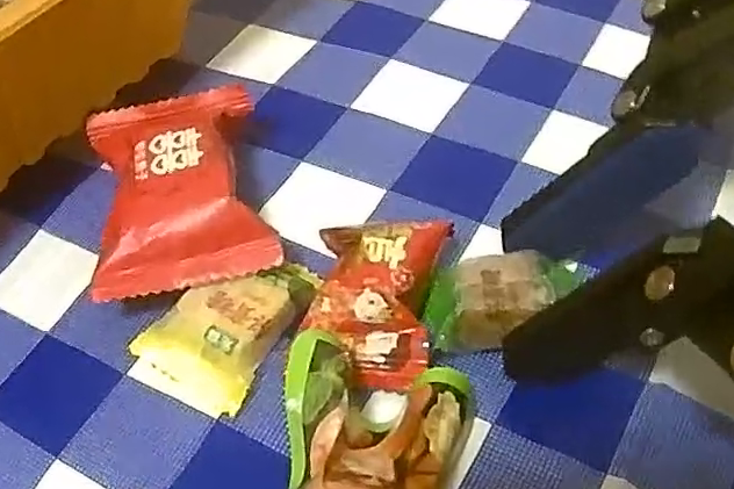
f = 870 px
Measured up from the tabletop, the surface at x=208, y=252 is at 1.6 centimeters.
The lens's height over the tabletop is 17.3 centimeters.
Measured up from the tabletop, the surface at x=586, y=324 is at 3.0 centimeters.
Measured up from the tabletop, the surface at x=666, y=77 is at 5.8 centimeters.
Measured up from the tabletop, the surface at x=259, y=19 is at 0.0 centimeters.
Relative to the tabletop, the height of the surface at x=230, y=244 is 1.6 centimeters.
